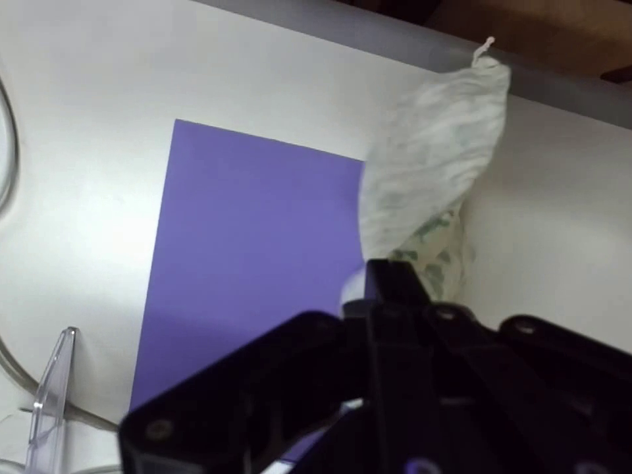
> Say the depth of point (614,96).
42.0 cm.
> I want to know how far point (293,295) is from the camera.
I'd estimate 45.8 cm.
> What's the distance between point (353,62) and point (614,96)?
Roughly 22.4 cm.
